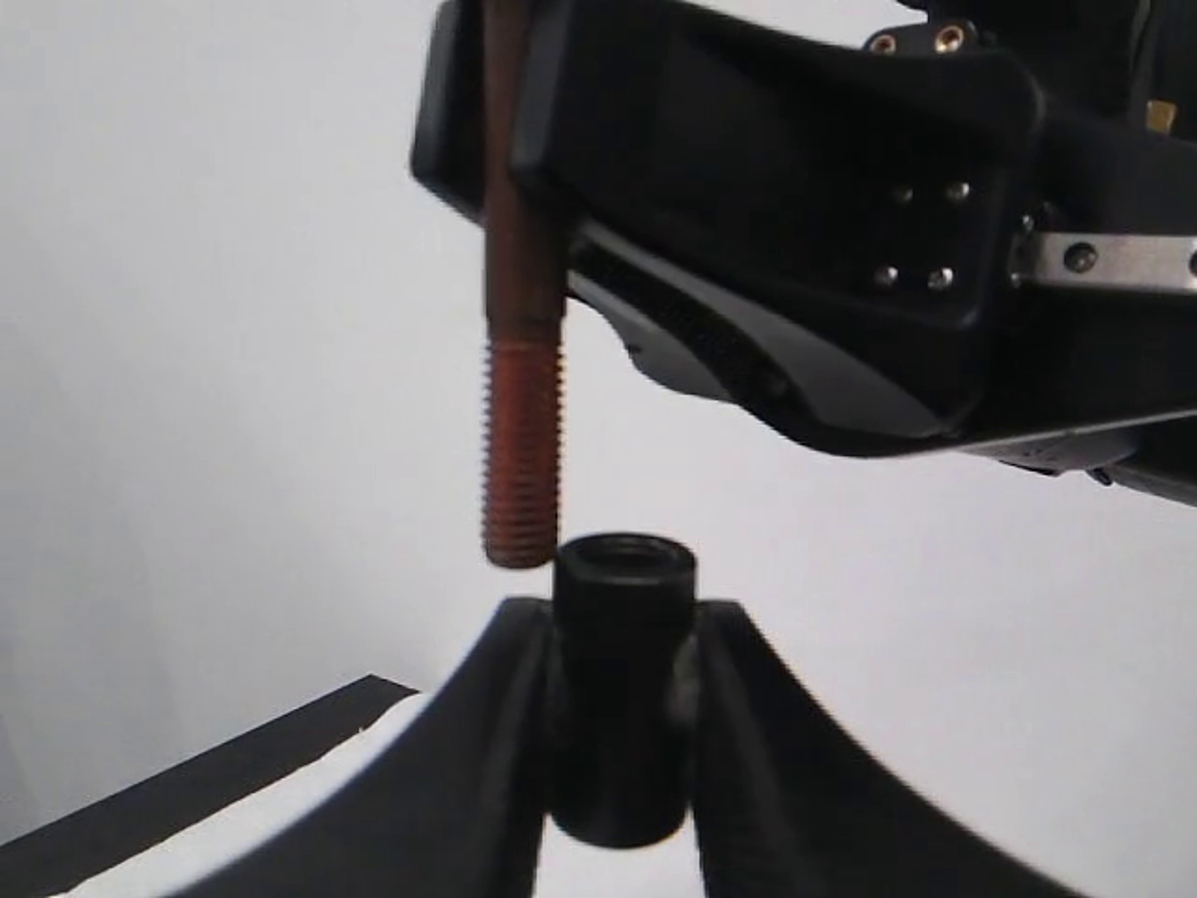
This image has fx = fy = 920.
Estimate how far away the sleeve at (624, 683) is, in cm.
10.3
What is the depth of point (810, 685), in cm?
71.6
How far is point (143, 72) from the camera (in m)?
0.895
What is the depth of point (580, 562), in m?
0.107
